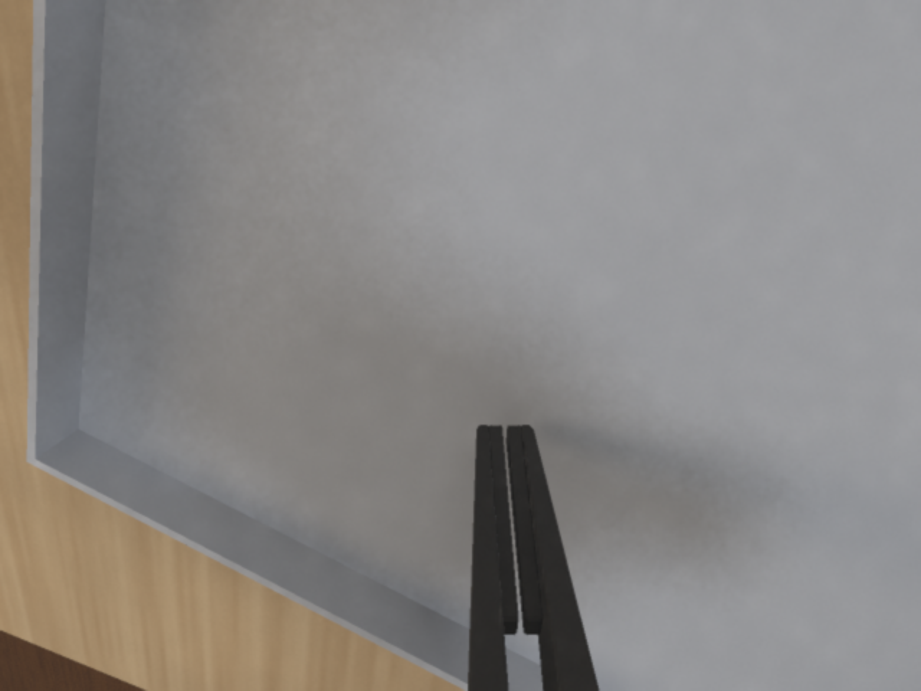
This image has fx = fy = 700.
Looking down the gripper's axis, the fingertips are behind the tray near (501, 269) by 0.010 m.
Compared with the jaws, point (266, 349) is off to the left.
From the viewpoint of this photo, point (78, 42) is 0.113 m away.
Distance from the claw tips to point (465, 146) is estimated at 0.049 m.
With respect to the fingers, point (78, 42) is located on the left.
